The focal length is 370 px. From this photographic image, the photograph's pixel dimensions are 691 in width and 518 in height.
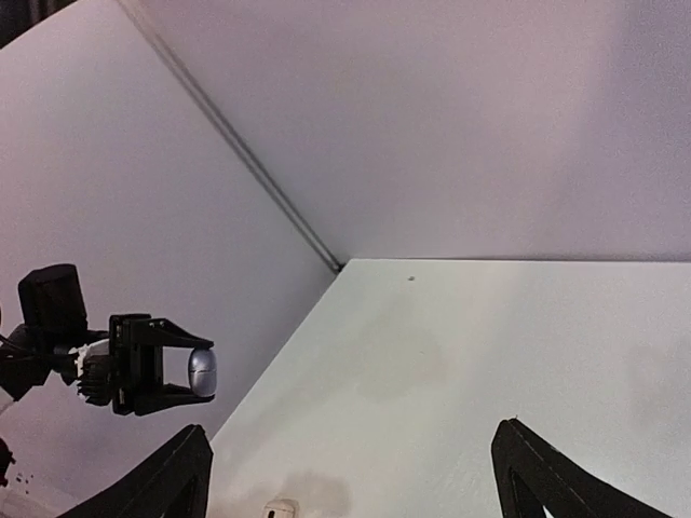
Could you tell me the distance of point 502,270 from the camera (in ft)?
1.92

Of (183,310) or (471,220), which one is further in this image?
(183,310)

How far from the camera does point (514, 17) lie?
30.9cm

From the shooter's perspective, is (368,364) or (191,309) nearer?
(368,364)

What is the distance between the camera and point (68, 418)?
546 millimetres

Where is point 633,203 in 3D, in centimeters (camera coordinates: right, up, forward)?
(37.1, 7.1, 37.5)

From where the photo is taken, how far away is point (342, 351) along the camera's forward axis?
0.68 metres

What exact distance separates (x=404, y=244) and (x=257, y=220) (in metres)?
0.35

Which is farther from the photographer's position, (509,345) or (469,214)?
(469,214)

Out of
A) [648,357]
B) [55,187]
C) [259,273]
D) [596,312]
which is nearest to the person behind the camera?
[648,357]

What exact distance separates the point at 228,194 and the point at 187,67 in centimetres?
31.3

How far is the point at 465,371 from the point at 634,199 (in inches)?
13.06

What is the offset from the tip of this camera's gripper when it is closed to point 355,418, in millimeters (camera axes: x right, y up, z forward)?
(12, -198, 448)

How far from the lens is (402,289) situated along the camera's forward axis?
0.71 meters

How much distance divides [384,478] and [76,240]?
0.69 m

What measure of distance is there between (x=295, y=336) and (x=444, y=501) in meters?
0.52

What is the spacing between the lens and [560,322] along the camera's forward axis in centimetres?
44.3

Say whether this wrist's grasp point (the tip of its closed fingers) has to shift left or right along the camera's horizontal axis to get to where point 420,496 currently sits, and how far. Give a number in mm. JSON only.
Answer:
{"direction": "right", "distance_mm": 88}

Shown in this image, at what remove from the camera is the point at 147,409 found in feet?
0.97

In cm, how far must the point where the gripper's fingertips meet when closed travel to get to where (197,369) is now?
25.5

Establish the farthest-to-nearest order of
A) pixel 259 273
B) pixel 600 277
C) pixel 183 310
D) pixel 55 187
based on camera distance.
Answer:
pixel 259 273, pixel 183 310, pixel 55 187, pixel 600 277

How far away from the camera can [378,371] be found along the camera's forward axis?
59.0 cm

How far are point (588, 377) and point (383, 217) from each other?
1.562 feet

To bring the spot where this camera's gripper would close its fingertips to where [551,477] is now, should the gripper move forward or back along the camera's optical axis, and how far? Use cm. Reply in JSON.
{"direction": "back", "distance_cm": 3.2}

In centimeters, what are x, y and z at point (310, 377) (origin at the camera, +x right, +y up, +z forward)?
(-7.1, -22.8, 68.0)

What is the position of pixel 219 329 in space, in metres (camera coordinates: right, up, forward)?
(-0.286, -0.160, 0.783)

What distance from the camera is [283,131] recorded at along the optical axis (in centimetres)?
69.1
